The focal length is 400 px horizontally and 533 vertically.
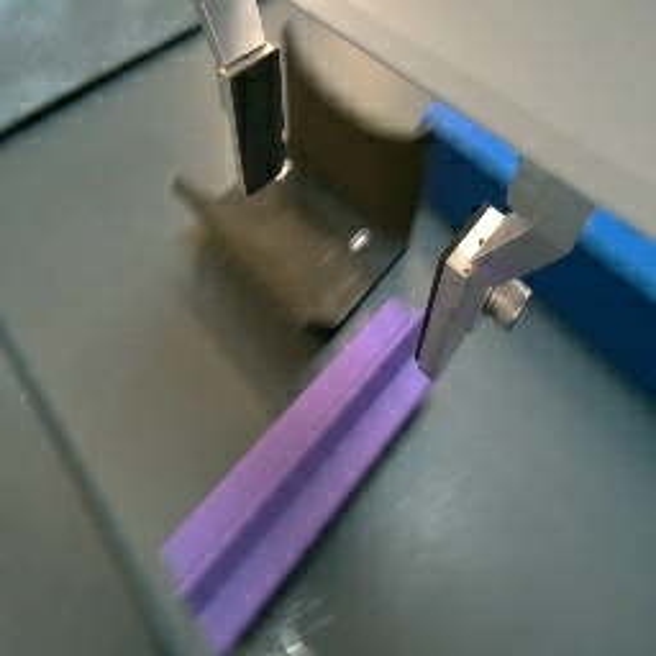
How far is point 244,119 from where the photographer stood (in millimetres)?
157

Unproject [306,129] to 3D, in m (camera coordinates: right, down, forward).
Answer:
(-0.011, -0.109, 0.293)

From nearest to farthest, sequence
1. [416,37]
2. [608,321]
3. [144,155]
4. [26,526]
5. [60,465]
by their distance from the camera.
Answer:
[416,37]
[26,526]
[60,465]
[608,321]
[144,155]

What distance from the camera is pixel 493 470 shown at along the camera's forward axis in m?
0.21

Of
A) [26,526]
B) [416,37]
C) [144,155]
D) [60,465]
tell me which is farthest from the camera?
[144,155]

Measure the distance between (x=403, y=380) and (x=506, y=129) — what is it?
0.474 ft

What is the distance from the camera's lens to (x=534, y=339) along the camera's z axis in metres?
0.25

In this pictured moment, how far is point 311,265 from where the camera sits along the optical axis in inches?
10.37

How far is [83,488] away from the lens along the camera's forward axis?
0.21 meters

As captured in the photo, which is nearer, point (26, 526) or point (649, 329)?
point (26, 526)

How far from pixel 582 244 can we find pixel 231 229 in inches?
7.94

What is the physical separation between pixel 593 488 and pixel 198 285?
247 mm

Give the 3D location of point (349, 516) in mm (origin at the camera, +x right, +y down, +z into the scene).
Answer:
(15, 72, 203)

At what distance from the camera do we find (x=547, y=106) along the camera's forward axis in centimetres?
6.3

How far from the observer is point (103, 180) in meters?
0.30

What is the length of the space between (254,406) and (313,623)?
0.09 m

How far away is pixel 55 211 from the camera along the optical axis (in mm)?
290

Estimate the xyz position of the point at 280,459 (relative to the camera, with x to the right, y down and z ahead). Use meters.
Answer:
(-0.018, 0.046, 0.184)

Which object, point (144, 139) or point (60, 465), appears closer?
point (60, 465)

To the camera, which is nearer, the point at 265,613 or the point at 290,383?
the point at 265,613

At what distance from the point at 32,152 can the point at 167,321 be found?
182mm

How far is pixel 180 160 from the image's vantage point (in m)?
0.32

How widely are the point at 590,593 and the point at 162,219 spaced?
0.30 m
